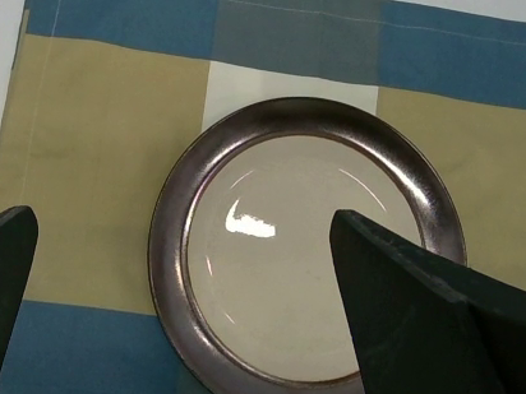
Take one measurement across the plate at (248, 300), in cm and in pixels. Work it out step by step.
Physical size ≈ 22.0 cm
Opposite edges: (211, 389), (377, 119)
Apparent size = √((377 - 211)² + (389 - 119)²) = 317 px
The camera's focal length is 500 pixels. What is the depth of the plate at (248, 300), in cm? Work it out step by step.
Depth = focal length · physical size / apparent size = 500 · 22.0 / 317 = 34.7 cm
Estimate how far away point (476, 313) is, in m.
0.072
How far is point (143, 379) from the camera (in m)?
0.332
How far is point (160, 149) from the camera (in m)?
0.368
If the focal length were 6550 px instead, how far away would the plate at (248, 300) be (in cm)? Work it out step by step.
Depth = focal length · physical size / apparent size = 6550 · 22.0 / 317 = 454.6 cm
